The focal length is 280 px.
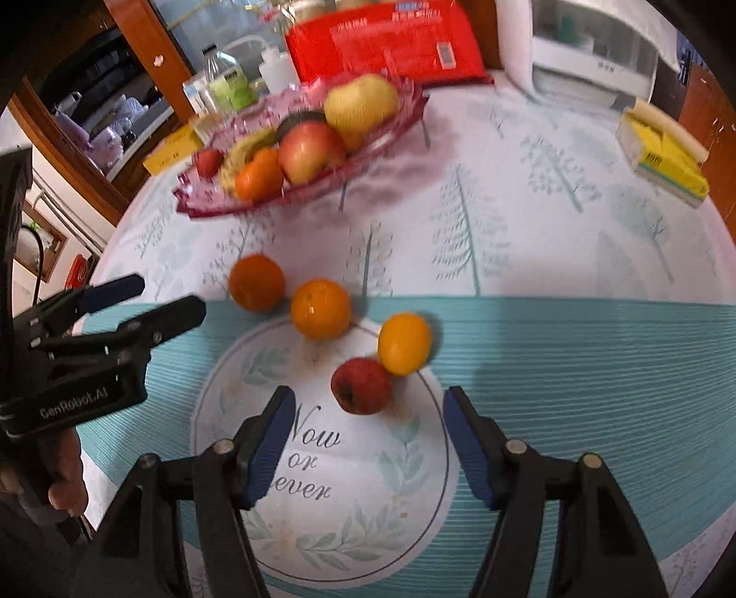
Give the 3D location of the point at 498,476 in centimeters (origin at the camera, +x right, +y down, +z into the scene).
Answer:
(3.8, 4.6, 6.6)

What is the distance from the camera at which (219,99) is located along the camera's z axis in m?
0.379

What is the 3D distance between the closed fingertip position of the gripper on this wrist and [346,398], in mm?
25

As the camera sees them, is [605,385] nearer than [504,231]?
Yes

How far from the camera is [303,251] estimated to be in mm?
231

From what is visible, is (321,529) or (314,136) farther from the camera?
(314,136)

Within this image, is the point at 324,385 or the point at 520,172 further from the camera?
the point at 520,172

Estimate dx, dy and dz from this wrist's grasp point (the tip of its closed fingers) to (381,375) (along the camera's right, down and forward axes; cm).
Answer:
(0.5, -0.5, 2.0)

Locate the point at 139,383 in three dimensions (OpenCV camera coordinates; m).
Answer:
(-0.083, 0.024, 0.074)

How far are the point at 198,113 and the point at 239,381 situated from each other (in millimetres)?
669

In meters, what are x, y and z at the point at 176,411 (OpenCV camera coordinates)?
(-0.171, 0.084, 0.197)

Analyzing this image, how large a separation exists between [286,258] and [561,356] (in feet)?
0.745

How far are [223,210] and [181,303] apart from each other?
0.294ft

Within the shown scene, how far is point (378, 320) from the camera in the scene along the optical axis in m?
0.190

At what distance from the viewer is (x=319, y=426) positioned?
6.70 inches

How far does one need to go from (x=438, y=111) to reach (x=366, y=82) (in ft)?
0.503

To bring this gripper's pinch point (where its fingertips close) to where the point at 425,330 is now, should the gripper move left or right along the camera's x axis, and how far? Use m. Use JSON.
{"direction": "right", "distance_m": 0.031}

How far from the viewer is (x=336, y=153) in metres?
0.216

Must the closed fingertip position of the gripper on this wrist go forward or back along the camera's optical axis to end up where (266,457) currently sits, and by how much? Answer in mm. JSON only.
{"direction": "back", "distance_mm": 48}

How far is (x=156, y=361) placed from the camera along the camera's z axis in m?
0.224

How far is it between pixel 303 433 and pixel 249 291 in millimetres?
103

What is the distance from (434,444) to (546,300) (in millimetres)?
123

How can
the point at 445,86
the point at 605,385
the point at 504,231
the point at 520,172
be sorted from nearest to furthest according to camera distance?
the point at 605,385 → the point at 504,231 → the point at 520,172 → the point at 445,86

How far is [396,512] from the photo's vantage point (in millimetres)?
138

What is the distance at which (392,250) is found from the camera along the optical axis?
8.32 inches

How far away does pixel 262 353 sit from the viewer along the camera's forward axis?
20.0 centimetres

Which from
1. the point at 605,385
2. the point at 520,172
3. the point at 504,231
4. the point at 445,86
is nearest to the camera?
the point at 605,385
